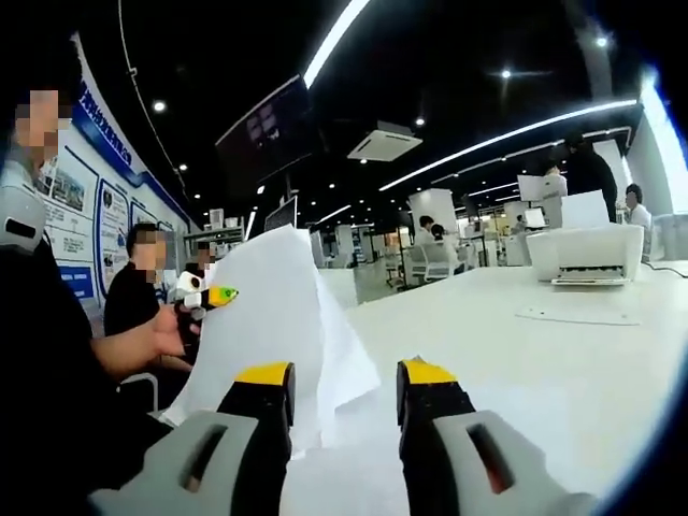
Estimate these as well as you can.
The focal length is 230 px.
How far back from the lens is the white table at (516, 376)? I need it in m. Tell me briefly.
=> Approximately 0.186m.
Please determine whether the spot at (402, 339) is closer to the camera than the spot at (391, 142). True or false?
=> True.
Note to self: check how much farther the spot at (244, 159) is from the camera than the spot at (504, 325). I need it in m. Tell me briefly.
=> Something like 0.524m.
The spot at (441, 386) and the spot at (360, 205): how much farther off is the second one? I need it in m. Tell me briefly.
=> Approximately 5.240m.
Using depth, how far is the spot at (402, 339) from the white table at (516, 376)? I need it in m. Tell me briefly.
=> ~0.231m
